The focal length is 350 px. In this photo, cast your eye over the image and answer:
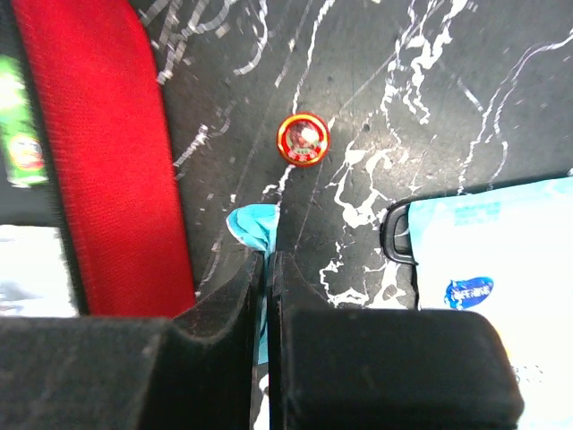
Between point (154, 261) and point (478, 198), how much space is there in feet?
0.491

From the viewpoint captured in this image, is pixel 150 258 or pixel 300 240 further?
pixel 300 240

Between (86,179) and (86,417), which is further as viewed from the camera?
(86,179)

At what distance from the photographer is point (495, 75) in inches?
6.39

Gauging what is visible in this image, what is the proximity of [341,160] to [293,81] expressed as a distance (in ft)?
0.150

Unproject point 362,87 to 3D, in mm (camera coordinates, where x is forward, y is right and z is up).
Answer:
(170, 36, 63)

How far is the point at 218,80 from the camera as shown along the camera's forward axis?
0.177 meters

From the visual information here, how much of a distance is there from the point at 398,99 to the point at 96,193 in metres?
0.138

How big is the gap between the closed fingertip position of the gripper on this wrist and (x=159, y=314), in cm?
5.7

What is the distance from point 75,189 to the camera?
0.372 feet

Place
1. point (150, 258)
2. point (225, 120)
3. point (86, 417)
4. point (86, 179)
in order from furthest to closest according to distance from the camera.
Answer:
point (225, 120)
point (150, 258)
point (86, 179)
point (86, 417)

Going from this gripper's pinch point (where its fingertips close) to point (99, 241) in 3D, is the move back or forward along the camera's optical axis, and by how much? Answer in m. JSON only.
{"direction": "back", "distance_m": 0.027}

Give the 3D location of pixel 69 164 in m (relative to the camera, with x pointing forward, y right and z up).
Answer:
(0.111, -0.069, 0.017)

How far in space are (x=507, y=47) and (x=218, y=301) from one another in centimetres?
17.0

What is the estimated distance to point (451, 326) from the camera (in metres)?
0.033

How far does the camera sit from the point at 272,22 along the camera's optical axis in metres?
0.169

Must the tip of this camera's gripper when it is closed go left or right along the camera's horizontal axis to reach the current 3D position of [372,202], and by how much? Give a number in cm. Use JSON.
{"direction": "right", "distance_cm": 5.1}

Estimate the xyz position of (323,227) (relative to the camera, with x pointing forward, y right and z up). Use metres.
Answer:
(0.184, 0.019, -0.005)

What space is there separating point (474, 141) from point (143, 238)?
0.524 feet

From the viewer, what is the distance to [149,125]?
0.532ft

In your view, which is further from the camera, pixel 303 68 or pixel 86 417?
pixel 303 68

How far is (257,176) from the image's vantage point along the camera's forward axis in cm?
18.3

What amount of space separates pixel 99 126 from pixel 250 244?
0.070 m

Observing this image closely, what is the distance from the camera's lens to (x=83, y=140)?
0.390 feet

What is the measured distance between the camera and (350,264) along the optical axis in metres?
0.186

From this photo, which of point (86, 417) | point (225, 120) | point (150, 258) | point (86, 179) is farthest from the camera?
point (225, 120)

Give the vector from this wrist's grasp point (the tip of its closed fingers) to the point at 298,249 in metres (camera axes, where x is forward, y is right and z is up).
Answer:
(0.039, 0.014, 0.000)
